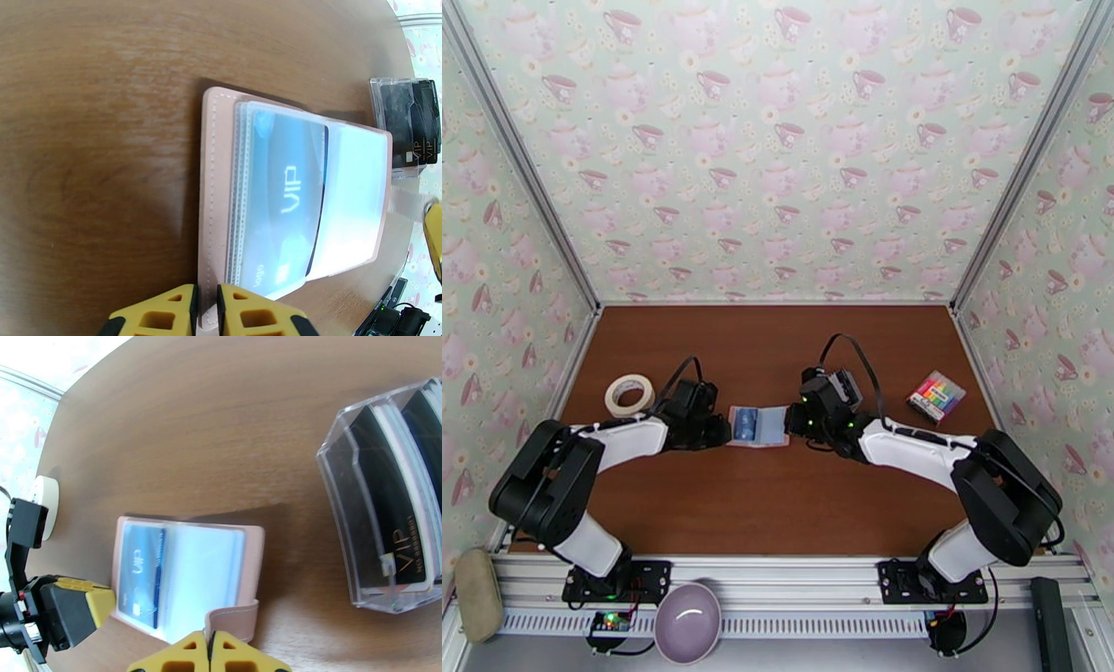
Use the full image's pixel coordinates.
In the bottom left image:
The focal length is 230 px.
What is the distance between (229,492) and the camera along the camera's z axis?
174 mm

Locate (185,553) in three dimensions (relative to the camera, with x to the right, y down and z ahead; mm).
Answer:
(-23, 25, 167)

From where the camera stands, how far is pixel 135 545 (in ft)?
0.643

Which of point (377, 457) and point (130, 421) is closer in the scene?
point (377, 457)

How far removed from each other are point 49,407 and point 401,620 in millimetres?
830

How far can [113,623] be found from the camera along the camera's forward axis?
218 mm

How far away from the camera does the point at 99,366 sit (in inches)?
14.04

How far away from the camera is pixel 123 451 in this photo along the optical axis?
0.244 metres

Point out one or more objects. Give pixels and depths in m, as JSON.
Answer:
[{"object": "holder", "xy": [250, 558], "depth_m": 0.146}]

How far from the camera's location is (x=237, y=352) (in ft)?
0.629

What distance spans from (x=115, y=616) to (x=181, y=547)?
11.3cm

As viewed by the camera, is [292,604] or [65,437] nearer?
[292,604]

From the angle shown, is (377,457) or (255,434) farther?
(255,434)

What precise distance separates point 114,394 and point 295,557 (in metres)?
0.327

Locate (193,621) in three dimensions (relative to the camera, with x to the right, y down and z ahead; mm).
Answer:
(-18, 74, 157)

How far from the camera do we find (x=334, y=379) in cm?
14.3

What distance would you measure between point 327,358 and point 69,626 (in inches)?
12.78

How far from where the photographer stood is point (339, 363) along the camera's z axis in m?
0.142
